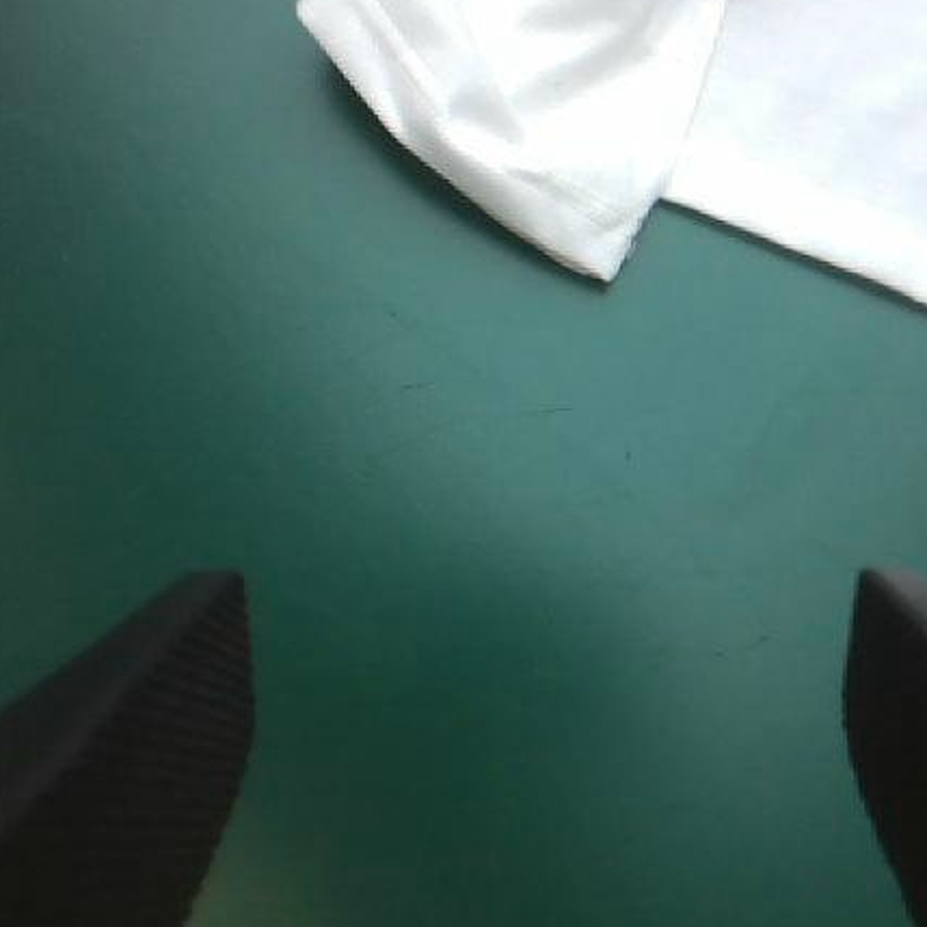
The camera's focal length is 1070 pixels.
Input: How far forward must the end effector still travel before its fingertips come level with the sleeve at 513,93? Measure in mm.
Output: 227
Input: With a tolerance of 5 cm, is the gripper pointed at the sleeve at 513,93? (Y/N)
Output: Y.
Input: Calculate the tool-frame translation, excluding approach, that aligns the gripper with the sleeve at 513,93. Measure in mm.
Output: left by 10, up by 34
